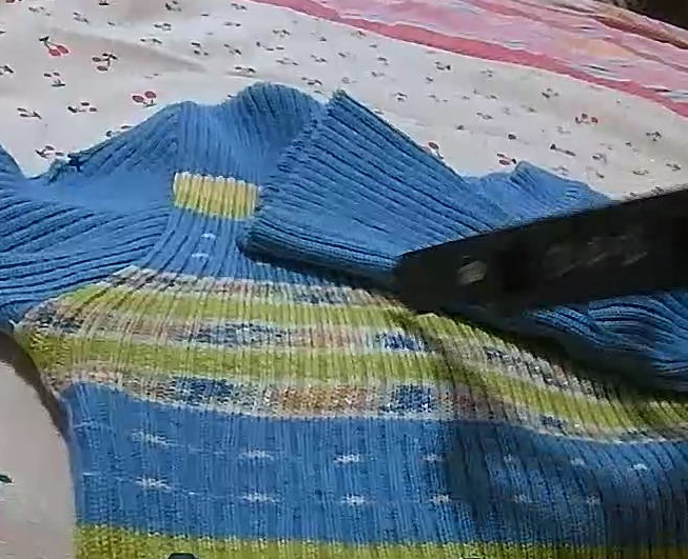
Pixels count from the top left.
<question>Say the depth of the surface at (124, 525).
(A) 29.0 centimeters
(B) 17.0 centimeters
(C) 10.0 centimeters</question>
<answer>B</answer>
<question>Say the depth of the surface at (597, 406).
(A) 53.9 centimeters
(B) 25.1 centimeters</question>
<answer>B</answer>
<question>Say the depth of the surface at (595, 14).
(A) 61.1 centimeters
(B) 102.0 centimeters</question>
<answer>B</answer>
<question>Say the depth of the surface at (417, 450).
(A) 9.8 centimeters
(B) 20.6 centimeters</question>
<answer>B</answer>
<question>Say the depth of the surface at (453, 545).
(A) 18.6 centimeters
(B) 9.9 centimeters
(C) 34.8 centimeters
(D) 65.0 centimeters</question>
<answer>A</answer>
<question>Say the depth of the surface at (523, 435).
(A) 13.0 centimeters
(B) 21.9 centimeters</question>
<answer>B</answer>
